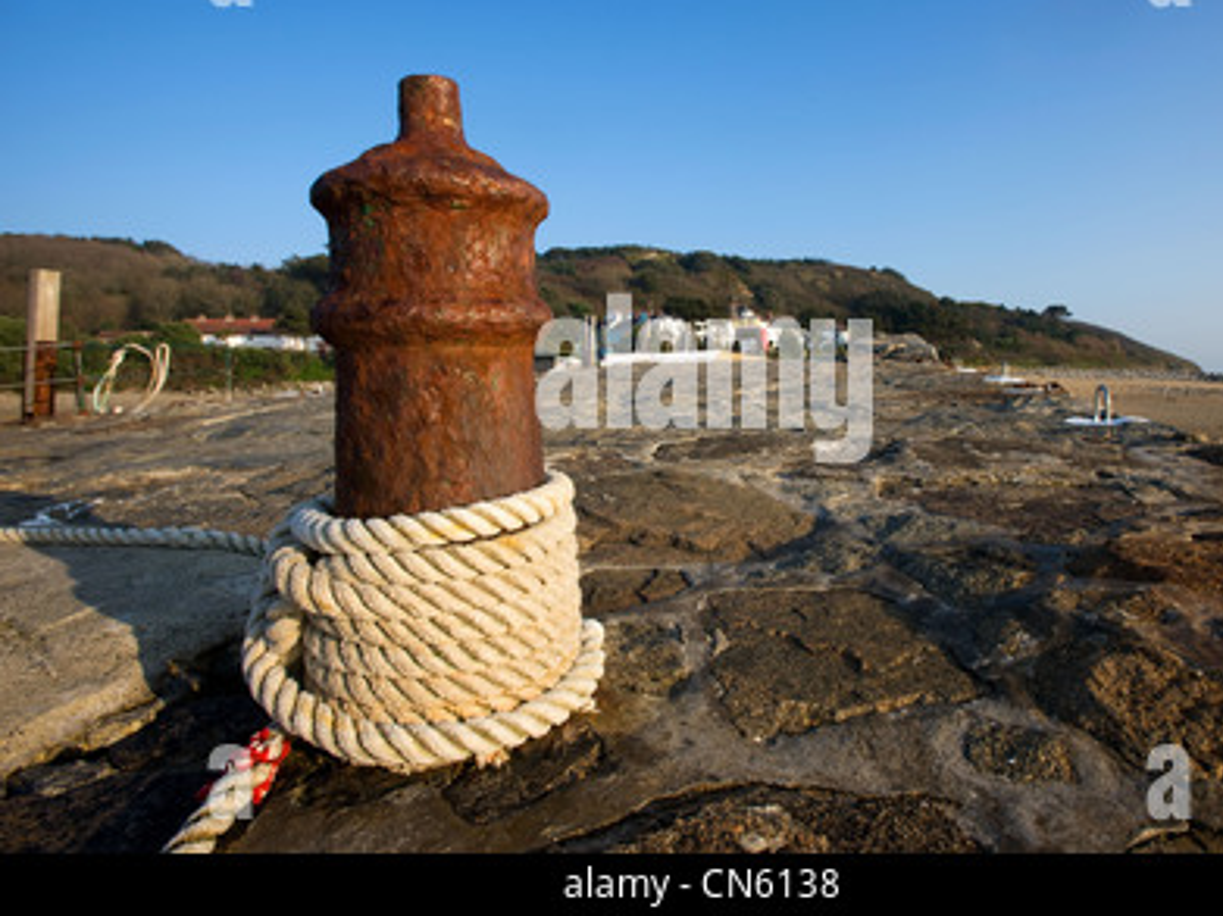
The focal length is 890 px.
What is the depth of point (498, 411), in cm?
97.9
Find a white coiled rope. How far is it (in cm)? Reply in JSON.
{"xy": [423, 629], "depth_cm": 90.6}
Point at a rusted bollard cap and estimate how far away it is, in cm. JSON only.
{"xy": [433, 317], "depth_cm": 89.6}
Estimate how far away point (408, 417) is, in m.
0.941
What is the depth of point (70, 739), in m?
0.944
